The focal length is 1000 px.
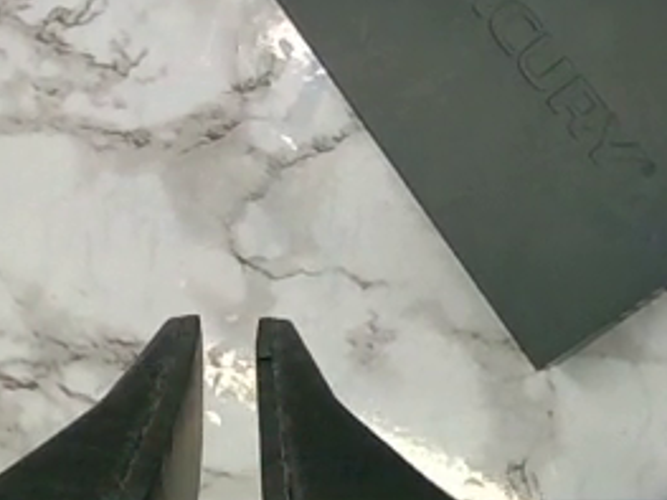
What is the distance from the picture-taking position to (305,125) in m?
0.32

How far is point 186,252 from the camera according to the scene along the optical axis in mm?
339

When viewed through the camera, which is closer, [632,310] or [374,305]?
[632,310]

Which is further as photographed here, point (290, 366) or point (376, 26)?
point (376, 26)

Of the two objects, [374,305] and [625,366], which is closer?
[625,366]

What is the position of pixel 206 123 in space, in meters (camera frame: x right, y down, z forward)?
(-0.044, -0.043, 0.338)

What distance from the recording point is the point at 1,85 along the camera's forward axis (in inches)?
14.80

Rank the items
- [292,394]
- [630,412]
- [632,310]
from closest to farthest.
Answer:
1. [292,394]
2. [632,310]
3. [630,412]

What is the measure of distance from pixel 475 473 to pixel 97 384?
0.452ft

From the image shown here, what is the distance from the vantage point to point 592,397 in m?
0.28

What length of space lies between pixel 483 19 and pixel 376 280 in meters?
0.09

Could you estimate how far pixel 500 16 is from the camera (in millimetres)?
273

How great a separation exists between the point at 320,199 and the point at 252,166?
28mm

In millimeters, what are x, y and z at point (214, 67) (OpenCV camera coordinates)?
(-41, -63, 338)

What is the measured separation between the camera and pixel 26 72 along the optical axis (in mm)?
371

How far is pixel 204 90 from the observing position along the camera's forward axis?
33.9 cm

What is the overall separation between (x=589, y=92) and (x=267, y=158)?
0.362ft

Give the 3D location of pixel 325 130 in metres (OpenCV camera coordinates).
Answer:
(-0.003, -0.038, 0.320)

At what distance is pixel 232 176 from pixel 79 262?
69mm

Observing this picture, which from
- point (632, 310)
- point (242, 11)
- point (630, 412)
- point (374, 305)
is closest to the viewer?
point (632, 310)

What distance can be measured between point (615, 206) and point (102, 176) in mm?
182

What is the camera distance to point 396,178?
310mm

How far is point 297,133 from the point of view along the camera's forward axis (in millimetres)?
324
